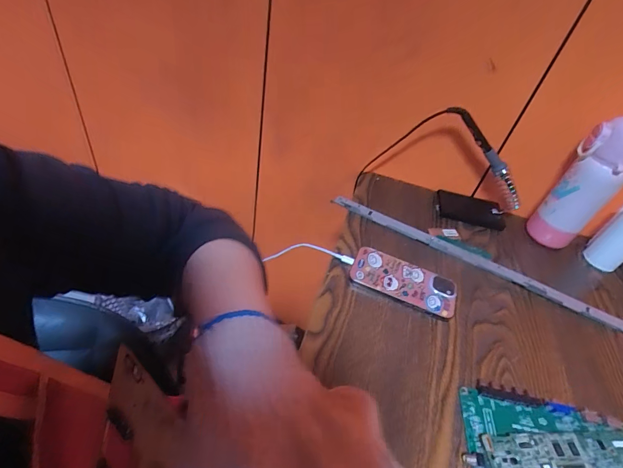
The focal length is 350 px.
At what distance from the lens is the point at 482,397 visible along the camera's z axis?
0.385 metres

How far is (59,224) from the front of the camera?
263 mm

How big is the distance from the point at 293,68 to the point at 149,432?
53.2 cm

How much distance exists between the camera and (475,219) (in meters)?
0.599

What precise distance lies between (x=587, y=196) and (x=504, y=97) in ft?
0.819

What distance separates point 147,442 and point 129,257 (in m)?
0.169

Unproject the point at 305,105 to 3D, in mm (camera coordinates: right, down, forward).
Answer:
(-13, -263, 718)

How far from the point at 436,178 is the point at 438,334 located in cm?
34.9

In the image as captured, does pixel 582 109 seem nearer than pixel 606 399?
No

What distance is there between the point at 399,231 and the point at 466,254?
0.108m

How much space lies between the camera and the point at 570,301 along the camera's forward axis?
0.500 m

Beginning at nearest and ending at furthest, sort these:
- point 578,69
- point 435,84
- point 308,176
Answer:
point 578,69 < point 435,84 < point 308,176

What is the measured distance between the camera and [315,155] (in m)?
0.906

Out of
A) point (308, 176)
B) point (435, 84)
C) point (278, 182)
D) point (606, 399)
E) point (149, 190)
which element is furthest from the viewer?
point (278, 182)

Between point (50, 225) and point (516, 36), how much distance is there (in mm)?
612

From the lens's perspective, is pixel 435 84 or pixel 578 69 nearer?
pixel 578 69

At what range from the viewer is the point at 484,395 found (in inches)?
15.18

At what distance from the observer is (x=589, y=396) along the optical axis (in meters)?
0.406

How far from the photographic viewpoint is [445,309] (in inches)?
18.18

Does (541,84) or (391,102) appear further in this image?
(391,102)

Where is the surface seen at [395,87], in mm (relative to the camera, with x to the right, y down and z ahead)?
(144, -251, 602)

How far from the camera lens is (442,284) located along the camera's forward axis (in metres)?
0.489

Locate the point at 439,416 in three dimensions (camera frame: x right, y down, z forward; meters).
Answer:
(0.134, 0.191, 0.368)
